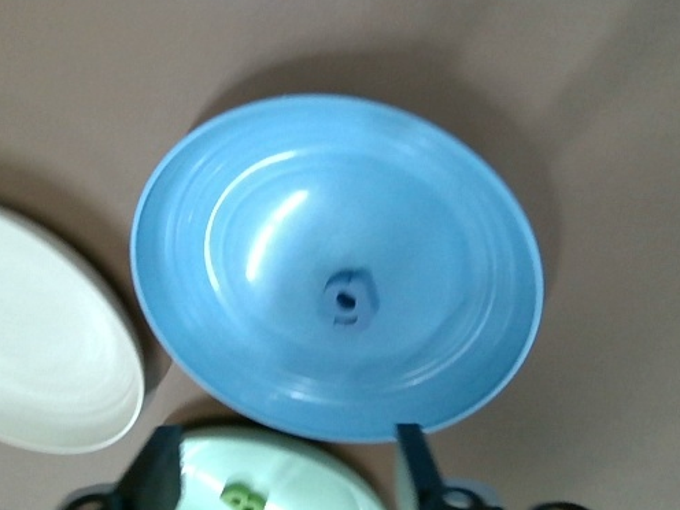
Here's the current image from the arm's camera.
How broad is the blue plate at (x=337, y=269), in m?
0.193 meters

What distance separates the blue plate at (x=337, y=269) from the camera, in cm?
27.2 centimeters

